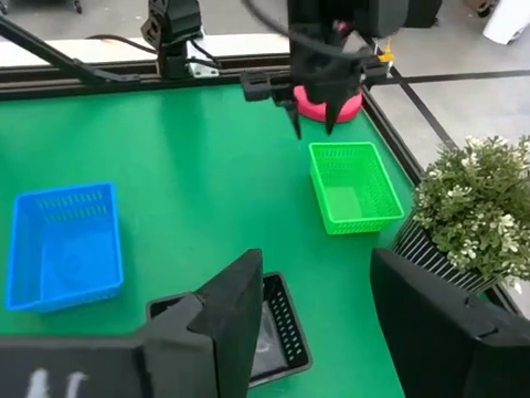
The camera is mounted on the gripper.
end effector to the blue basket located at (65, 269) axial:
29 cm.
the blue basket located at (65, 269) left or right of hand:
Left.
the black basket located at (292, 342) offset from the jaw tips along pointing direction:
23 cm.
lateral and vertical fingertip move to the black basket located at (292, 342):
Left: 0 cm, then down: 23 cm.
wrist cam up-down from the gripper axis to the blue basket located at (65, 269):
Down: 18 cm.
